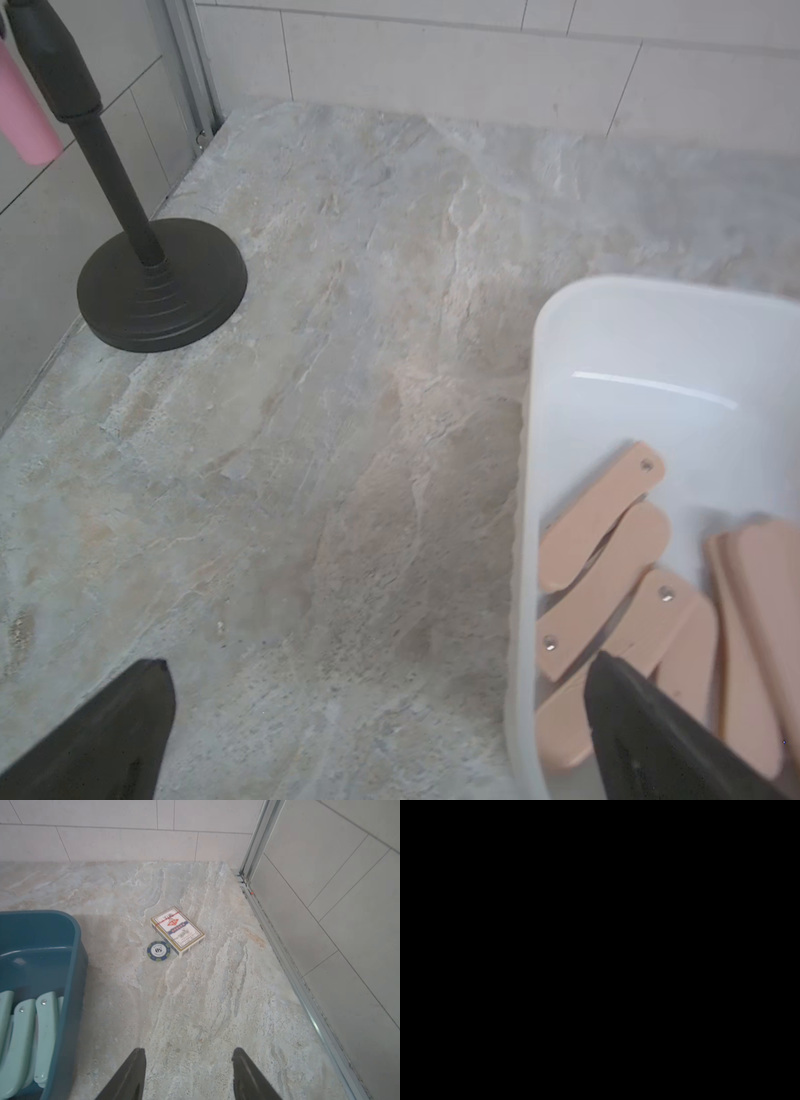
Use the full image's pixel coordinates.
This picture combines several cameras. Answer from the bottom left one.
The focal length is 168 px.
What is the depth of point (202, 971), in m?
0.288
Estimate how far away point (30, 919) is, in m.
0.236
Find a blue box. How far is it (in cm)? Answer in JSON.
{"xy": [77, 935], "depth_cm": 22.1}
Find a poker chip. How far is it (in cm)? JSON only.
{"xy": [158, 950], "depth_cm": 29.6}
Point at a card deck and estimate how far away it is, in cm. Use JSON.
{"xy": [177, 930], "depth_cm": 30.4}
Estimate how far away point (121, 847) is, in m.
0.410
